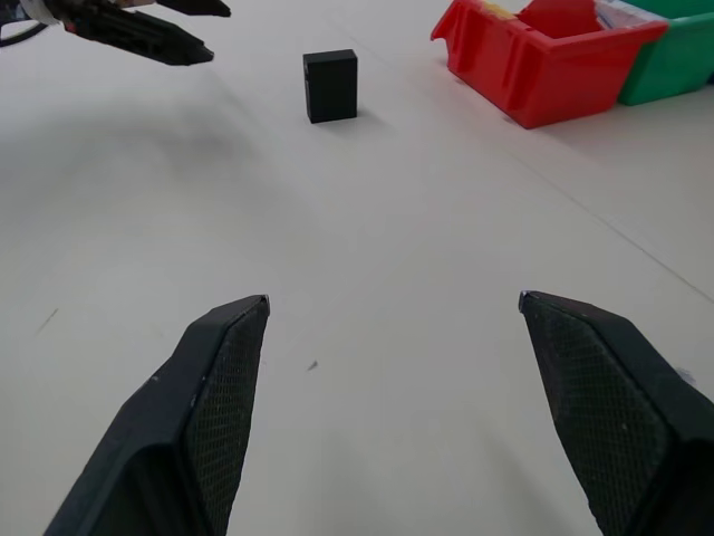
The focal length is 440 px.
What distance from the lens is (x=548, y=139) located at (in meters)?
0.37

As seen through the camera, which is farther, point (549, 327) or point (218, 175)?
point (218, 175)

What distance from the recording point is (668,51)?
36.8 cm

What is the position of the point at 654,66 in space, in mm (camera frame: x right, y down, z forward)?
(259, -172, 375)

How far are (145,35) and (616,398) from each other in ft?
1.19

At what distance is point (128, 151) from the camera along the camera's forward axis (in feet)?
1.15

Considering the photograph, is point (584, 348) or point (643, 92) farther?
point (643, 92)

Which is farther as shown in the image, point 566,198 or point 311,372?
point 566,198

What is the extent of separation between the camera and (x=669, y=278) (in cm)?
25.9

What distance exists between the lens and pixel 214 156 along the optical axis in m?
0.35

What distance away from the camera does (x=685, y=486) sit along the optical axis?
0.06 metres

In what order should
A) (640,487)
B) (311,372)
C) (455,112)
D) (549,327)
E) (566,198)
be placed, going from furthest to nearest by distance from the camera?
(455,112) > (566,198) > (311,372) > (549,327) > (640,487)

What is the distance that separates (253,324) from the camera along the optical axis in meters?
0.09

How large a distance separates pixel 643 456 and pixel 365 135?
338 millimetres

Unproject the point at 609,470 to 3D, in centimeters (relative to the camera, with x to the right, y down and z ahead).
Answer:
(4.0, 3.2, 6.8)

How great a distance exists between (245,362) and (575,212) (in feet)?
0.94

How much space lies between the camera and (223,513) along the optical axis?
0.231 ft

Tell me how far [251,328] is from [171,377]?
0.079 ft

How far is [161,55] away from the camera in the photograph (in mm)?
326

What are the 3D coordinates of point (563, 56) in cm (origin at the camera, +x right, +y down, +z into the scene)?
(15.9, -15.8, 32.8)

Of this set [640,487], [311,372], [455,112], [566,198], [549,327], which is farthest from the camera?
[455,112]

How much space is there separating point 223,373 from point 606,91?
424mm
